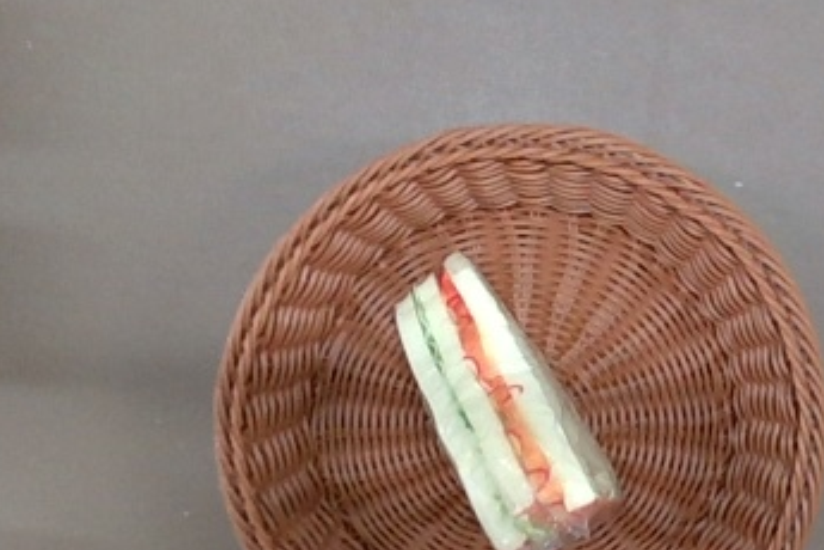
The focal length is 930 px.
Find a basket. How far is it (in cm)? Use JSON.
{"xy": [665, 312], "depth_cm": 47.3}
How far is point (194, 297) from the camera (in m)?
0.487
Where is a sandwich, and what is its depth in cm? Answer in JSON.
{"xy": [538, 477], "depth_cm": 37.8}
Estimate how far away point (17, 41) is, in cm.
46.6
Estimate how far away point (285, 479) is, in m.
0.470
